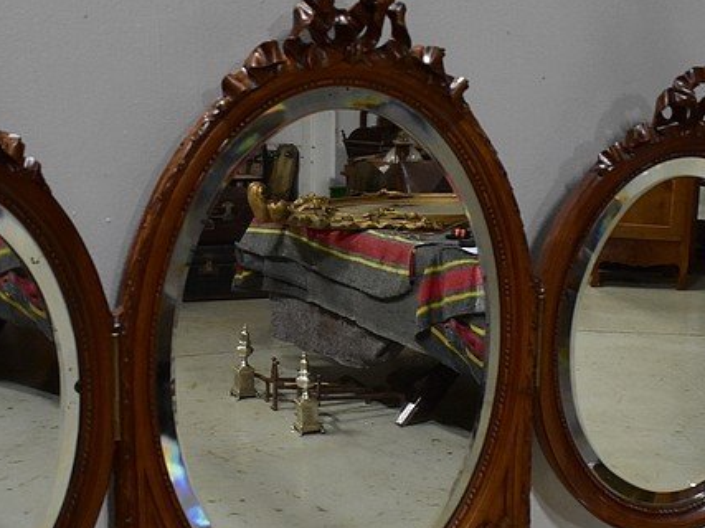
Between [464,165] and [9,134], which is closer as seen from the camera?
[9,134]

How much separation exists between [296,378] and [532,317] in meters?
0.33

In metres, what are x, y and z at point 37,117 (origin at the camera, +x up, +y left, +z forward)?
(0.14, 0.31, 1.08)

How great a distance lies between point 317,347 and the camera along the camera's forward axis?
1.26 meters

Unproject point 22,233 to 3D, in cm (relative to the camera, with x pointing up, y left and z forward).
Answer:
(3, 32, 106)

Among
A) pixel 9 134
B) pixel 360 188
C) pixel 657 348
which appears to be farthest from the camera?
pixel 657 348

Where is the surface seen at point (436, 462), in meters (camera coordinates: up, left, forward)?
(-0.24, -0.10, 1.36)

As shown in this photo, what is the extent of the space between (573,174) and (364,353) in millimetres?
398

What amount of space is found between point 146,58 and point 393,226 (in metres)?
0.36

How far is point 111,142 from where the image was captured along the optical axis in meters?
1.13

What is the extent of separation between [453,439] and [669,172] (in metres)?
0.47

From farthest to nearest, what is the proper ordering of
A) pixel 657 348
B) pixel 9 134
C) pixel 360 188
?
pixel 657 348
pixel 360 188
pixel 9 134

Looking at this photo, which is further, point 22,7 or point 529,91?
point 529,91

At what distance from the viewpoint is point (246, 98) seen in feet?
3.83

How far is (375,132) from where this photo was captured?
1.29 m

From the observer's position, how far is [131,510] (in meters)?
1.14

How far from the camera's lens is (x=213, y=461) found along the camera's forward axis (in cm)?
119

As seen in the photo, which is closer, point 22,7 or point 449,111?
point 22,7

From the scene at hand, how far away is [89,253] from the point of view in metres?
1.13

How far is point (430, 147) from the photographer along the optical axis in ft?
4.33

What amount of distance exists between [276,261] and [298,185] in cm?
9

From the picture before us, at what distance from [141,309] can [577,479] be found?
0.65 metres

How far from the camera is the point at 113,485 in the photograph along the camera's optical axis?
1.16 m
